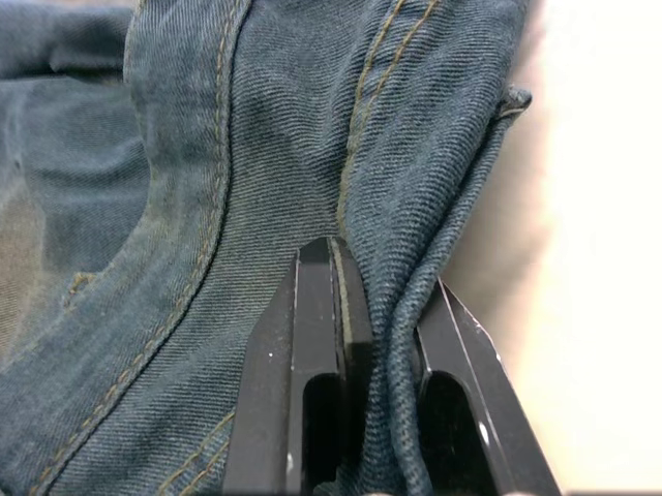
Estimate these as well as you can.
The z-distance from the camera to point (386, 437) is 6.1 cm.
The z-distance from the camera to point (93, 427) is 9.3 cm.
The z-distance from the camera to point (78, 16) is 17.5 cm.
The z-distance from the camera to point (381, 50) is 9.3 cm.
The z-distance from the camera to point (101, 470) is 8.8 cm.
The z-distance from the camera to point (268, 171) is 10.8 cm.
